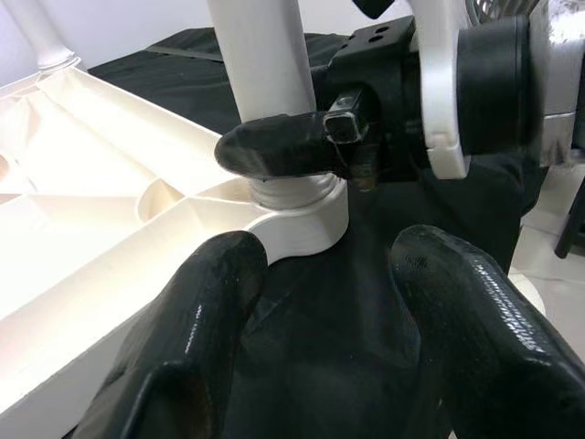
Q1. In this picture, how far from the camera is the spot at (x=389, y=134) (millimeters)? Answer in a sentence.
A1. It's about 139 millimeters away.

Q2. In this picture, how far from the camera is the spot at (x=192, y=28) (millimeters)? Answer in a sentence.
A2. It's about 683 millimeters away.

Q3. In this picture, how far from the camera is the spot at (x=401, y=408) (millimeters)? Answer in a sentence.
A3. It's about 152 millimeters away.

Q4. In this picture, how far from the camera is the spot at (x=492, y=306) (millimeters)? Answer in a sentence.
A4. It's about 63 millimeters away.

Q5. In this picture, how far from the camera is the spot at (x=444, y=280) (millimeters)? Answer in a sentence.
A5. It's about 73 millimeters away.

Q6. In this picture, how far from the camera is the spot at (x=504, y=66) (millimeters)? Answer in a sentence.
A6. It's about 116 millimeters away.

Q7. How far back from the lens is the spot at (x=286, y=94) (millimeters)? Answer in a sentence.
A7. The camera is 168 millimeters from the spot at (x=286, y=94).

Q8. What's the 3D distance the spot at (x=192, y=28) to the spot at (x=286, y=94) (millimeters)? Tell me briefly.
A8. Best guess: 619 millimeters.

